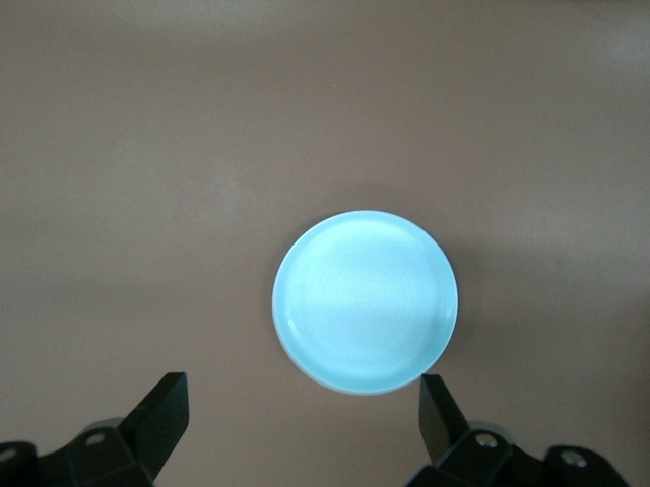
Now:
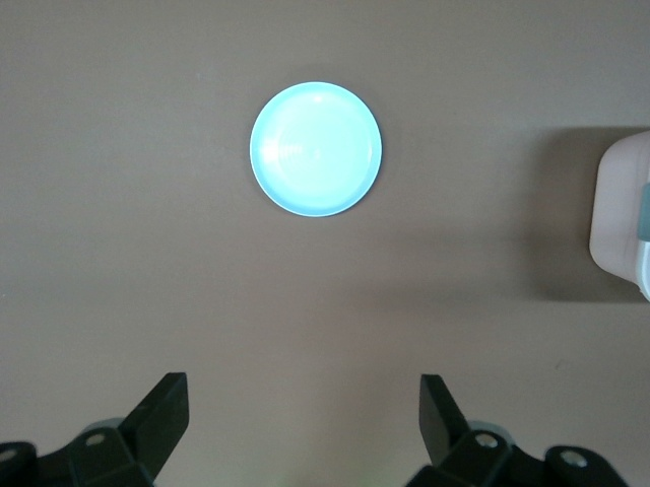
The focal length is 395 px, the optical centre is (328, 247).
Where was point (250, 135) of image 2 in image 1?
[275, 272]
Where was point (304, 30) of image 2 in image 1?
[360, 140]
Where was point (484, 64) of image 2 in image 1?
[601, 201]
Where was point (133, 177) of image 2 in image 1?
[111, 311]
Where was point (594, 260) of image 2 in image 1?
out of view
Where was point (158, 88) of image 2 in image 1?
[159, 199]
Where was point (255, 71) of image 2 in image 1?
[290, 187]
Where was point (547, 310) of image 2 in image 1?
out of view
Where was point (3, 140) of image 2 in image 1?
out of view
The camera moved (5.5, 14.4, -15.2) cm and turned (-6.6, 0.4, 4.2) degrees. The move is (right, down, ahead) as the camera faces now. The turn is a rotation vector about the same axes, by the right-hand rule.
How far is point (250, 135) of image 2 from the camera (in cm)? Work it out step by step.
Same point in image 1: (275, 272)
Lens distortion: small
With the camera's turn undone = (275, 272) rotated by (6.6, -0.4, -4.2) degrees = (273, 230)
Disparity in y = 230 - 135 = 95 px
Pixels from centre = 230 - 247 = -17 px
Depth = (focal length * move down - pixels from centre * move ahead) / disparity = (395 * 14.4 - (-17) * (-15.2)) / 95 = (5688 - 258.4) / 95 = 5429.6 / 95 = 57.2 cm
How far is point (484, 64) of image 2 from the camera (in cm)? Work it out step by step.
Same point in image 1: (601, 201)
Lens distortion: small
With the camera's turn undone = (601, 201) rotated by (6.6, -0.4, -4.2) degrees = (597, 134)
Disparity in x = 597 - 484 = 113 px
Pixels from centre = 597 - 328 = 269 px
Depth = (focal length * move right - pixels from centre * move ahead) / disparity = (395 * 5.5 - 269 * (-15.2)) / 113 = (2172.5 - (-4088.8)) / 113 = 6261.3 / 113 = 55.4 cm
